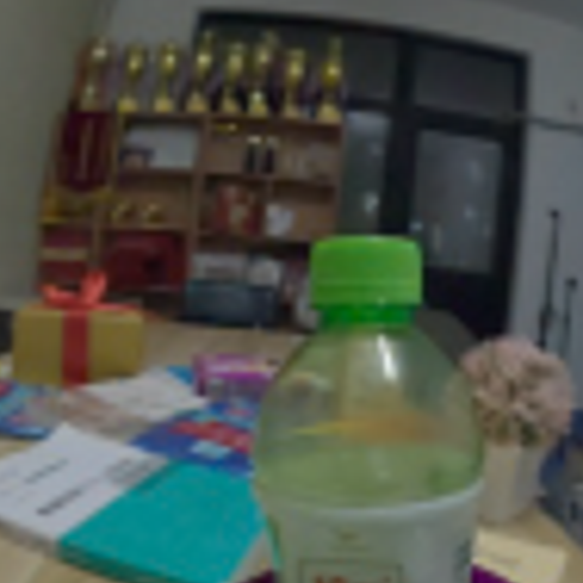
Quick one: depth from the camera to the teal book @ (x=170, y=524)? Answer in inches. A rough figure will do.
14 inches
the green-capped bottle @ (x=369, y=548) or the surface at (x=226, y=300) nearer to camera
the green-capped bottle @ (x=369, y=548)
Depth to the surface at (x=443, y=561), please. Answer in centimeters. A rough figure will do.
10 centimeters
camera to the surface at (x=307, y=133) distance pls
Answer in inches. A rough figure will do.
127 inches
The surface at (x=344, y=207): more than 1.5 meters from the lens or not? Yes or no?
yes
